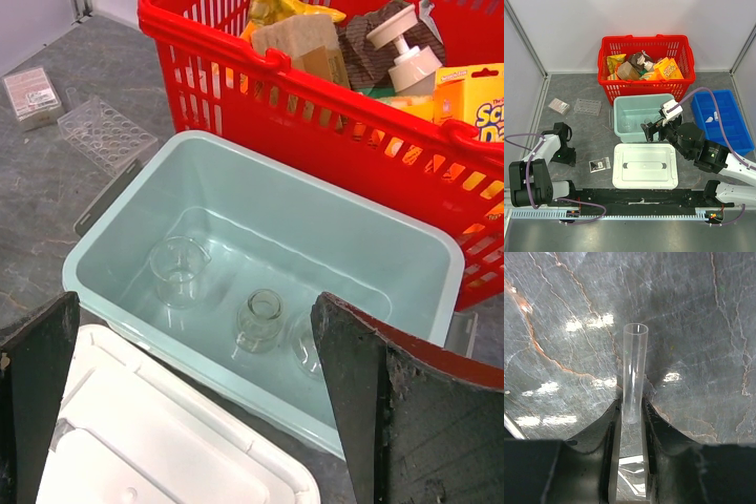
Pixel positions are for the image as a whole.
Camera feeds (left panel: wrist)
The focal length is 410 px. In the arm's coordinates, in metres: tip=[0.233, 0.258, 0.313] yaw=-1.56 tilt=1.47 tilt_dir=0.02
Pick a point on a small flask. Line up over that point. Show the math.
Small flask: pixel (260, 317)
Spot straight below the gripper: (199, 441)
Offset right in the picture ≈ 0.057 m
Offset up in the picture ≈ 0.093 m
Picture right, in the arm's axes = (cos(yaw), sin(yaw)) = (cos(-1.56), sin(-1.56)) = (0.011, -1.000)
Picture up, in the arm's axes = (-sin(yaw), cos(yaw)) = (1.000, 0.011)
Move = offset right · picture right + offset up · picture up = 0.057 · (0.011, -1.000) + 0.093 · (1.000, 0.011) = (0.094, -0.056) m
Goal = tip + move = (0.233, 0.258) + (0.094, -0.056) = (0.327, 0.202) m
Length of the move = √(0.094² + (-0.056)²) = 0.109 m
Already lined up (within 0.02 m)? 0.109 ≥ 0.02, so no
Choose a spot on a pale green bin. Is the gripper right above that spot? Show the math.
Pale green bin: pixel (412, 246)
Spot straight below the gripper: (199, 441)
Offset right in the picture ≈ 0.197 m
Offset up in the picture ≈ 0.143 m
Picture right, in the arm's axes = (cos(yaw), sin(yaw)) = (cos(-1.56), sin(-1.56)) = (0.011, -1.000)
Picture up, in the arm's axes = (-sin(yaw), cos(yaw)) = (1.000, 0.011)
Move = offset right · picture right + offset up · picture up = 0.197 · (0.011, -1.000) + 0.143 · (1.000, 0.011) = (0.145, -0.195) m
Goal = tip + move = (0.233, 0.258) + (0.145, -0.195) = (0.378, 0.063) m
Length of the move = √(0.145² + (-0.195)²) = 0.243 m
Lined up (within 0.02 m)? 0.243 ≥ 0.02, so no
